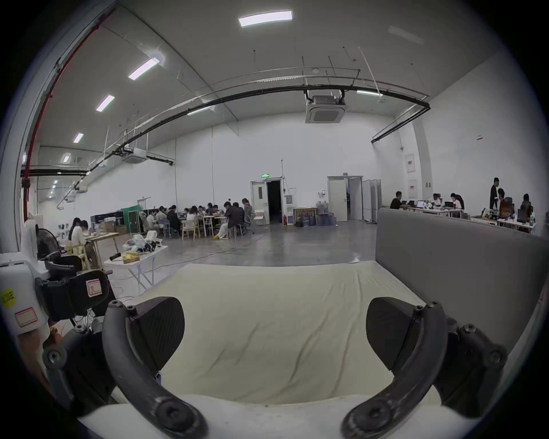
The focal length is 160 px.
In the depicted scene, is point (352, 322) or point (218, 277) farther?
point (218, 277)

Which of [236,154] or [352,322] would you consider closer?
[352,322]

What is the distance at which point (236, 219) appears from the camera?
4978 mm

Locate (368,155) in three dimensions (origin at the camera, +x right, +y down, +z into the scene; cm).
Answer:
(431.1, -296.1, 629.3)

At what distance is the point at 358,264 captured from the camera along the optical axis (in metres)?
1.322

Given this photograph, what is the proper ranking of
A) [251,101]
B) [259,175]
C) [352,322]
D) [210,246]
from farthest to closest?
[259,175], [251,101], [210,246], [352,322]

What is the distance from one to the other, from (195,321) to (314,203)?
670.6 centimetres

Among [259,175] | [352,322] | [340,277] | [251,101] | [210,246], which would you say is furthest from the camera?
[259,175]

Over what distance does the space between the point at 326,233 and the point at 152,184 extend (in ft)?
32.081

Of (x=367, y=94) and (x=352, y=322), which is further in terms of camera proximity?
(x=367, y=94)

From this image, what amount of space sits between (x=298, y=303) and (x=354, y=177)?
7012 millimetres

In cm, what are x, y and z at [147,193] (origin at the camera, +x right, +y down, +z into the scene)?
(-788.1, -158.5, 799.6)

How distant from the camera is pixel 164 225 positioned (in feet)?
17.235

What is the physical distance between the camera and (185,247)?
13.445 feet

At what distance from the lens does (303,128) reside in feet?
21.530

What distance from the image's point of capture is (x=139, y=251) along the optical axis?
112.1 centimetres

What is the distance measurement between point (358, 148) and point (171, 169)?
965.5 centimetres

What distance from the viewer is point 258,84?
4207mm

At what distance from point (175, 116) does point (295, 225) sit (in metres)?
5.756

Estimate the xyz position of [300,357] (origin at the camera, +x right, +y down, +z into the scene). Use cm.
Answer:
(10.4, 55.6, 49.7)

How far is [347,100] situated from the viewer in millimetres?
5183

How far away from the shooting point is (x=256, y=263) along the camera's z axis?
2.923 meters

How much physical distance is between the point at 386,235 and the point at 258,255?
2641 mm
